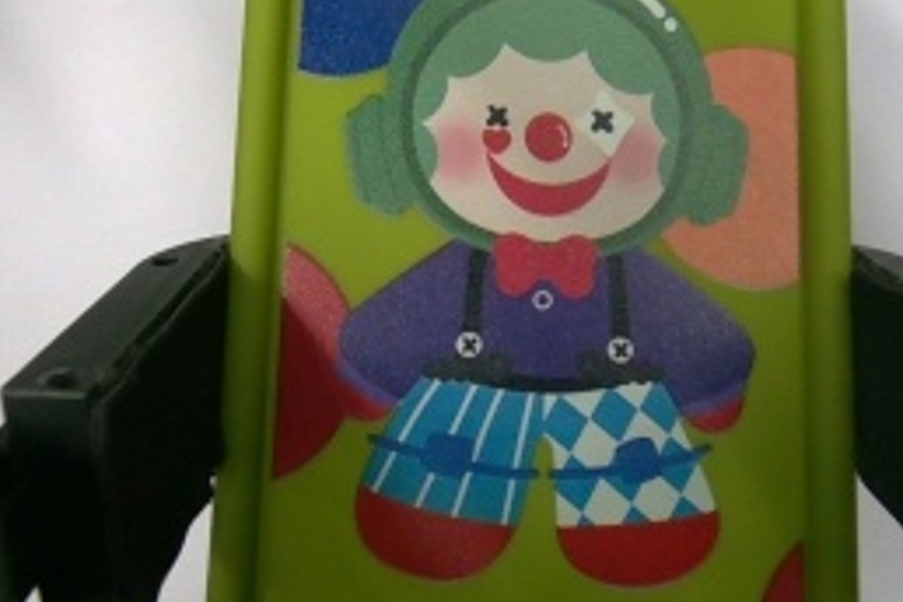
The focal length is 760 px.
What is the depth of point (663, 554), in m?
0.082
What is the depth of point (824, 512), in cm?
8.1
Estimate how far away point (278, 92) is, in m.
0.088
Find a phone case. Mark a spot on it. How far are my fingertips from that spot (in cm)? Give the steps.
Where the fingertips would meet: pixel (514, 268), depth ≈ 11.2 cm
Phone case: pixel (540, 407), depth ≈ 8.4 cm
Forward = object depth − fingertip depth = 8.4 − 11.2 = -2.8 cm
Right of the fingertips ≈ 0.1 cm
Down from the fingertips ≈ 1.4 cm
Total distance = √(forward² + right² + down²) = √((-2.8)² + 0.1² + 1.4²) = 3.1 cm
